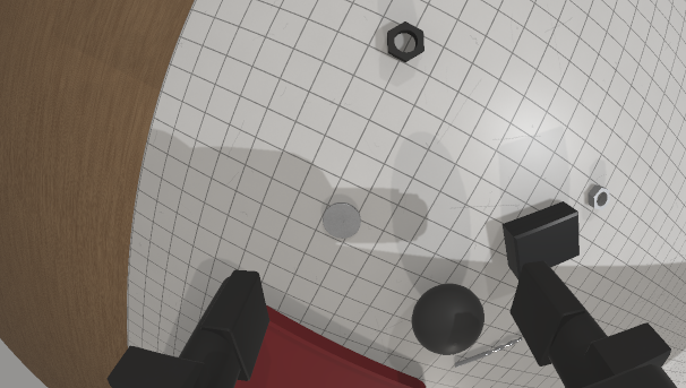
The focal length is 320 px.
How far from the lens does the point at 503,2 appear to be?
0.122 meters

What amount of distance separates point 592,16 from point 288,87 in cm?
17.1

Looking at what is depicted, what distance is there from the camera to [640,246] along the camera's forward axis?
0.505 feet

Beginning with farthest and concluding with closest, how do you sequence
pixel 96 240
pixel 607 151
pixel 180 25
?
pixel 96 240 > pixel 180 25 > pixel 607 151

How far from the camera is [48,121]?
3.729 feet

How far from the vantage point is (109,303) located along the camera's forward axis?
1.454 metres

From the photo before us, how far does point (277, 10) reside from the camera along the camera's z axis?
0.135 metres

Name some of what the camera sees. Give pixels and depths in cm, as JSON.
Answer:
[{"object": "tray", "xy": [323, 382], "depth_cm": 20.5}, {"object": "block", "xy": [542, 236], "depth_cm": 13.9}, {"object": "coin", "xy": [342, 220], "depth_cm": 16.3}, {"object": "nut", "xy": [413, 34], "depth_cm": 12.8}, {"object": "ball", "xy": [447, 319], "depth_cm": 14.0}]

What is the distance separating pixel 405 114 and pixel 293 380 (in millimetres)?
198

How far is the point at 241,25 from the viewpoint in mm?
138

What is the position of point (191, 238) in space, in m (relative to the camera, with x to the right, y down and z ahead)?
(-0.092, 0.027, 0.179)

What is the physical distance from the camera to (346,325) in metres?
0.188

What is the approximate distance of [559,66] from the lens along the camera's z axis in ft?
0.421

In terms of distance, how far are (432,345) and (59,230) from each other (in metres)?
2.088

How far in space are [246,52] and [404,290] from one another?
154mm

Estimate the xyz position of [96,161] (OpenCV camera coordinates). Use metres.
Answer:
(-1.144, -0.135, 1.168)

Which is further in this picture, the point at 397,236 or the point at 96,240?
the point at 96,240
